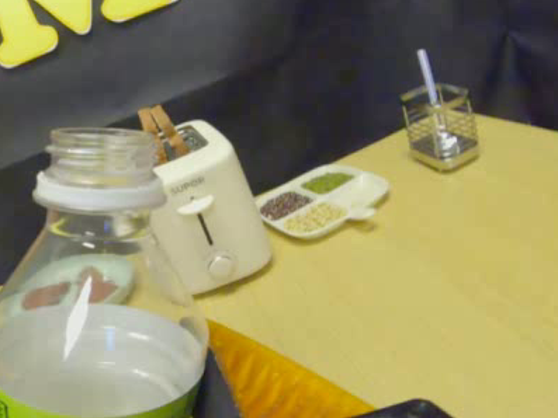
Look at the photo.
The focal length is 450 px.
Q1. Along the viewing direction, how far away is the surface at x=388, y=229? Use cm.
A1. 55.4 centimeters.

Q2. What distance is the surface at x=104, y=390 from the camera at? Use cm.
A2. 9.3 centimeters.

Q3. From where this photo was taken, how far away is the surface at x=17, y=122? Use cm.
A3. 62.5 centimeters.

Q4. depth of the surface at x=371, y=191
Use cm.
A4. 62.9 centimeters.

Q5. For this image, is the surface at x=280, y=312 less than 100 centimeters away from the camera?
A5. Yep.

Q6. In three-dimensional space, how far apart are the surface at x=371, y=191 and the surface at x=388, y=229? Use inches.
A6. 3.7 inches.

